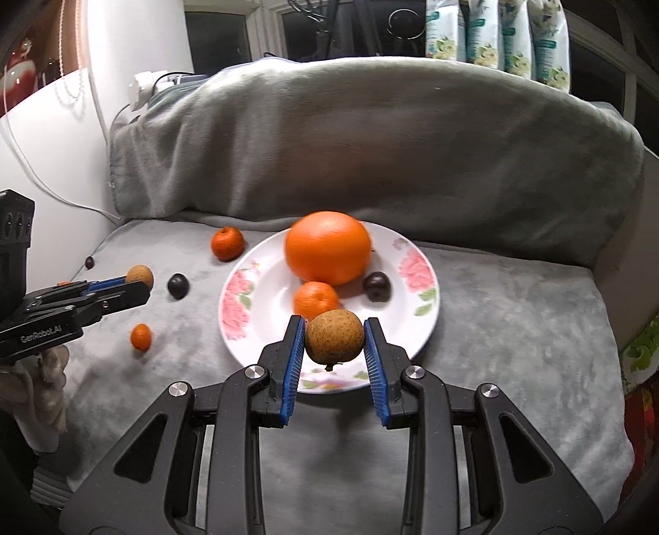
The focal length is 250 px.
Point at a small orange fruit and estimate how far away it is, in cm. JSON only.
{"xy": [314, 298], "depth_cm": 18.6}
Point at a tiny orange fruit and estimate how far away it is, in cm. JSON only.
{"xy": [140, 337], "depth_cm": 19.1}
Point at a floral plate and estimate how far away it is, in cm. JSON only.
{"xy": [255, 312], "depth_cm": 20.7}
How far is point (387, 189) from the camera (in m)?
0.251
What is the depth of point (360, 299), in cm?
21.8
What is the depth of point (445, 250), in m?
0.257
